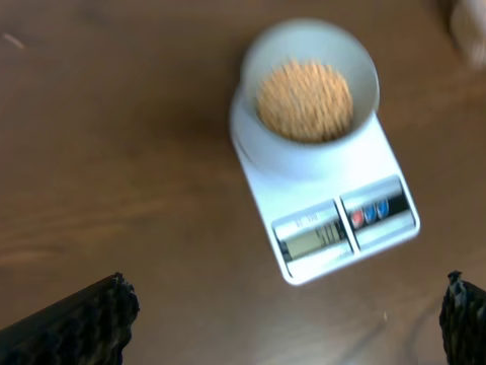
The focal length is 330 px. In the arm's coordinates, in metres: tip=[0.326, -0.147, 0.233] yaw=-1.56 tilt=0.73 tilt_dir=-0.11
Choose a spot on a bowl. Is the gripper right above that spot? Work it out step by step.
Bowl: at (366, 78)
Where the gripper would land: (261, 281)
Gap right in the picture ≈ 0.088 m
Gap up in the picture ≈ 0.182 m
Picture right, in the arm's axes = (cos(yaw), sin(yaw)) = (cos(-1.56), sin(-1.56)) = (0.011, -1.000)
Picture up, in the arm's axes = (-sin(yaw), cos(yaw)) = (1.000, 0.011)
Move = gap right × picture right + gap up × picture up = 0.088 × (0.011, -1.000) + 0.182 × (1.000, 0.011) = (0.183, -0.086) m
New position = tip + move = (0.326, -0.147) + (0.183, -0.086) = (0.509, -0.233) m
Length of the move = √(0.183² + (-0.086)²) = 0.202 m
Lined up (within 0.02 m)? 0.202 ≥ 0.02, so no
